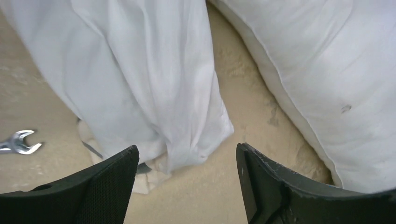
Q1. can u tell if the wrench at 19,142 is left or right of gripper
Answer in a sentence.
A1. The answer is left.

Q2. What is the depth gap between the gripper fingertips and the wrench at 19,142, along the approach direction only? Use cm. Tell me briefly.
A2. About 6.7 centimeters, forward only.

